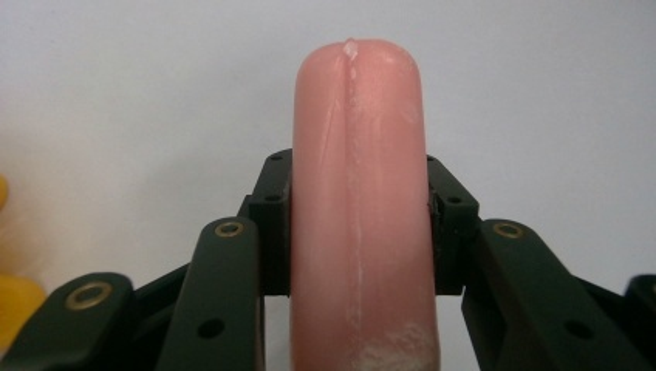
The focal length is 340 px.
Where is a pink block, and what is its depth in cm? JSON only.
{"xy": [362, 289], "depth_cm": 7.1}
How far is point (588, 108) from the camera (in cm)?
20.2
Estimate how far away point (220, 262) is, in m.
0.066
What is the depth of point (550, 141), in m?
0.193
